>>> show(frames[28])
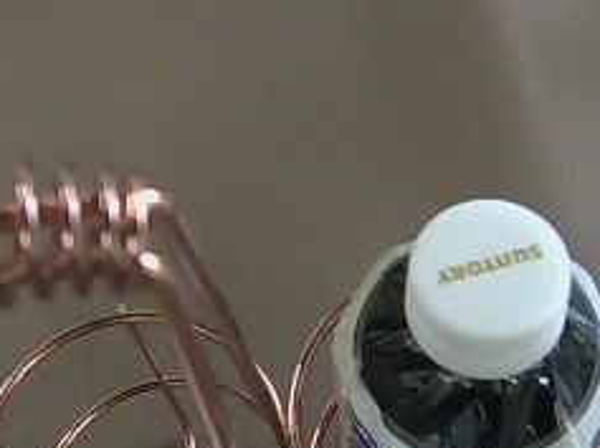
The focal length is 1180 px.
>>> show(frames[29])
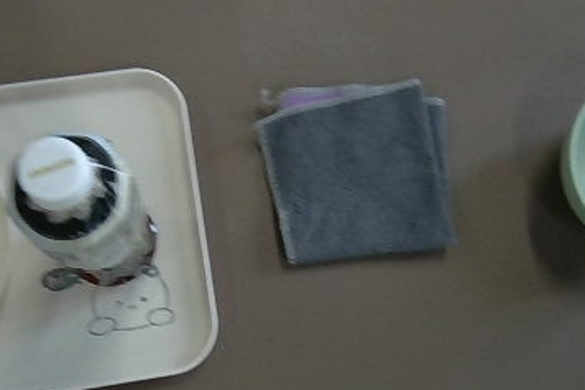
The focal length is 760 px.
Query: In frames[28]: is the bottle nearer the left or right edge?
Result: Right
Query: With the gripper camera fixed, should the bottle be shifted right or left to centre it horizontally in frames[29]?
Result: Right
